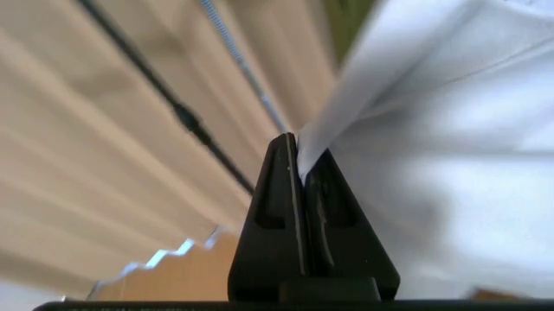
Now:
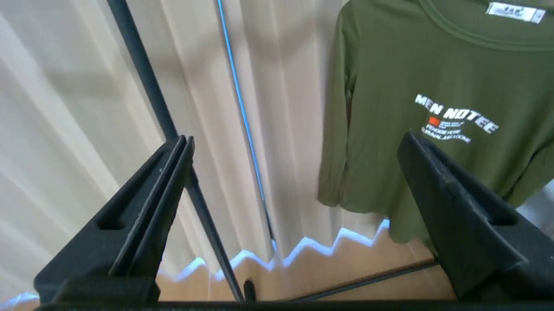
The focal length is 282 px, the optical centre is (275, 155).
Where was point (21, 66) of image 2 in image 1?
[51, 83]
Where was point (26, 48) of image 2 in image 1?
[48, 66]
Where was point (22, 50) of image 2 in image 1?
[46, 69]
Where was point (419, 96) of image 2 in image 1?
out of view
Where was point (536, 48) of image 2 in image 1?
out of view
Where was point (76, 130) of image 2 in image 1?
[112, 125]
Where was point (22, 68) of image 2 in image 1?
[52, 84]
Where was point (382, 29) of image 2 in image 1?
out of view
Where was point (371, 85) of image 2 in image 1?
out of view
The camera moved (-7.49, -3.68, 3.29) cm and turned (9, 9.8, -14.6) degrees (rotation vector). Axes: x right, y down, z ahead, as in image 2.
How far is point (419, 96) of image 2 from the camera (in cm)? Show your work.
Match in image 1: out of view, so can't triangulate
Depth ≈ 43.9 cm
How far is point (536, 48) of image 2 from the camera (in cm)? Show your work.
Match in image 1: out of view, so can't triangulate
Depth ≈ 32.3 cm
